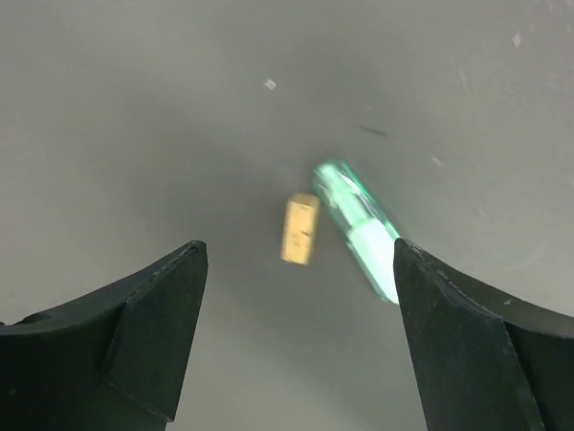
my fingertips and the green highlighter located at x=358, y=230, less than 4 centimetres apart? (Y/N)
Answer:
N
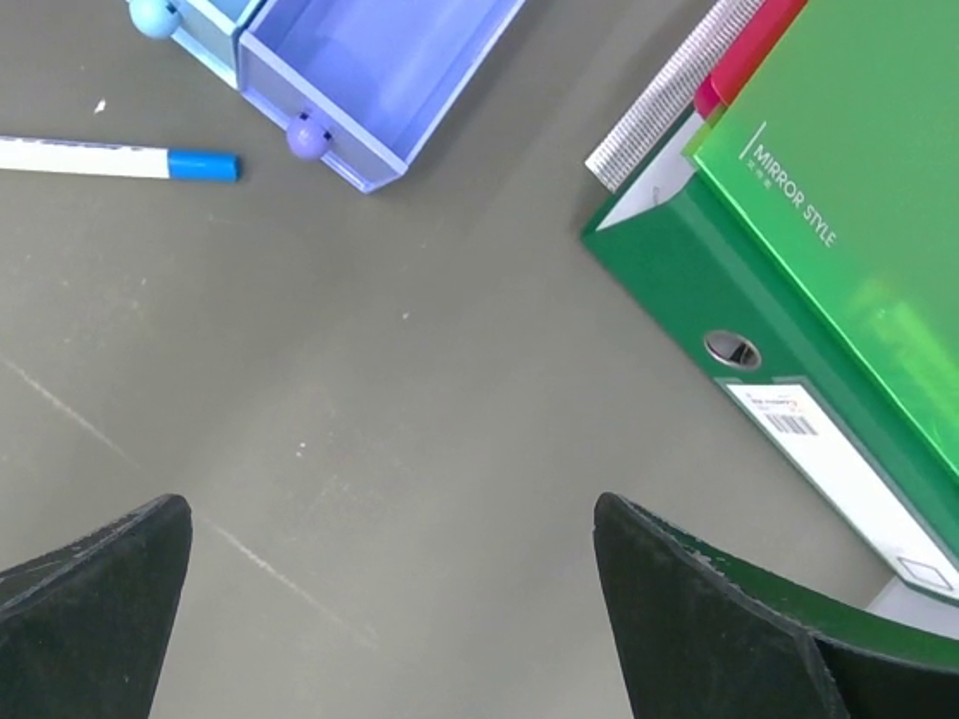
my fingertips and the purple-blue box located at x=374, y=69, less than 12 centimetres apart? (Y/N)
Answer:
N
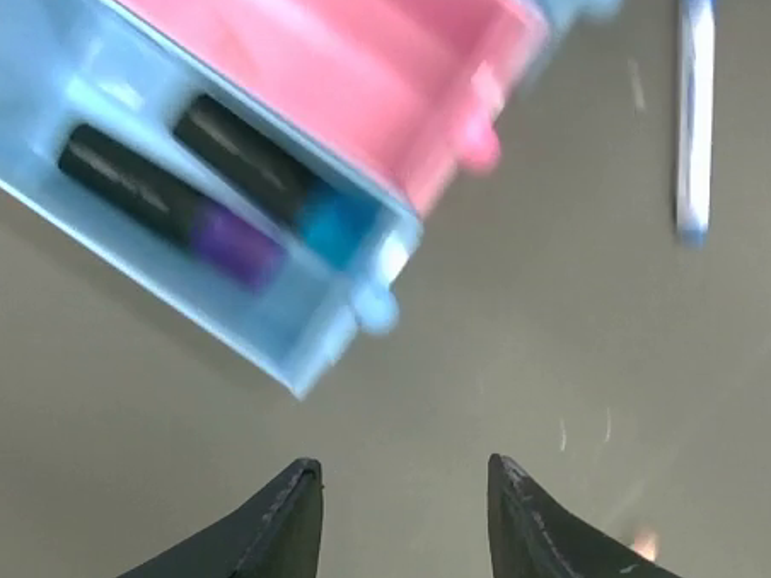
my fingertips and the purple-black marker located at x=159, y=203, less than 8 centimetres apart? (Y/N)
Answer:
N
